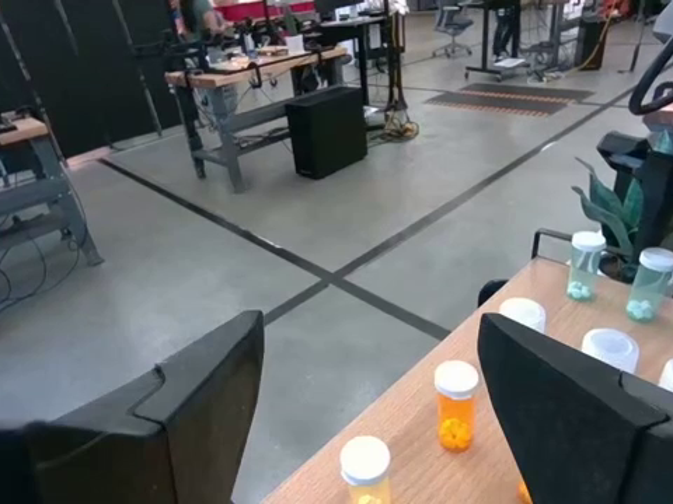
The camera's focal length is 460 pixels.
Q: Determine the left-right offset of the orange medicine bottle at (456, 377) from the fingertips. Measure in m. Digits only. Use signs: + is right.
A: 0.062
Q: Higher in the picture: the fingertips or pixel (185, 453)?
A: the fingertips
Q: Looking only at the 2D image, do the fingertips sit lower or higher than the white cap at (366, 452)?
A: higher
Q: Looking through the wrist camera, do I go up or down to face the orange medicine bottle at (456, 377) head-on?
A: down
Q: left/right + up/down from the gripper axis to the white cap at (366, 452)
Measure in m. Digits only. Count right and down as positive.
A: [0.004, 0.126]
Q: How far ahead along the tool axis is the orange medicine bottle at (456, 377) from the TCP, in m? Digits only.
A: 0.142
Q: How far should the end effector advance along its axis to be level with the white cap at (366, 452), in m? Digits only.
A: 0.095
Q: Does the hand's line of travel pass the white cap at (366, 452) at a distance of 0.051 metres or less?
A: no
